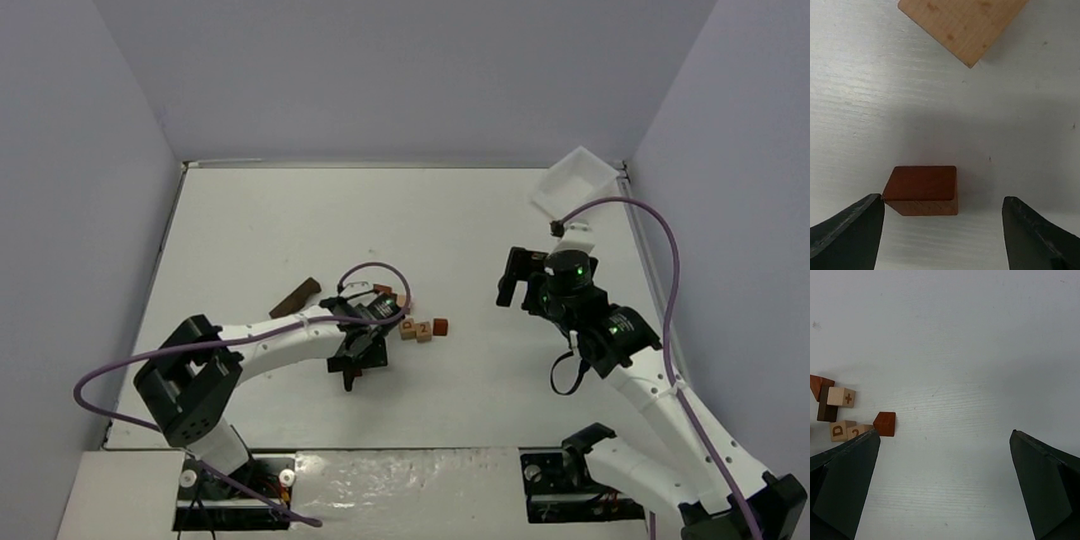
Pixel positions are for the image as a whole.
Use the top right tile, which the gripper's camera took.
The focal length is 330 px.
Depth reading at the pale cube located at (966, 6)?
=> 9.6 centimeters
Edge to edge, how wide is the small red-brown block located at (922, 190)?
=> 3.1 centimeters
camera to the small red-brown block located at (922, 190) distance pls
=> 13.7 centimeters
